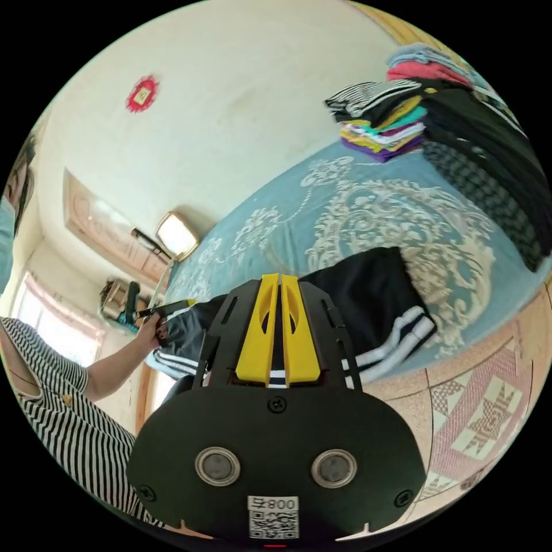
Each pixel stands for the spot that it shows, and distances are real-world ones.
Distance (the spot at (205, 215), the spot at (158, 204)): 42 cm
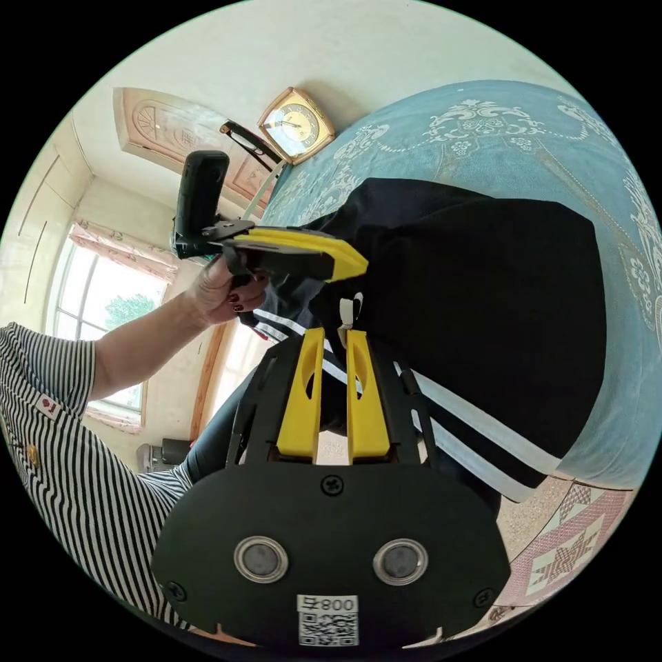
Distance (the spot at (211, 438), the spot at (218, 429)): 2 cm
